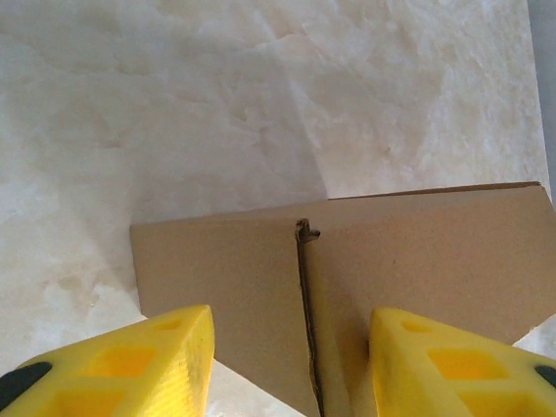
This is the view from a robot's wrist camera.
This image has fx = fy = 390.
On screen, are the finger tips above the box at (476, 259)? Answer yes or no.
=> No.
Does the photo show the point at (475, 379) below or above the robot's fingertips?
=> Below.
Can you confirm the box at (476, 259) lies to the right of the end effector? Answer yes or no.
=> Yes.
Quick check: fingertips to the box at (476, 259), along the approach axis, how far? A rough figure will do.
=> ~4 cm.
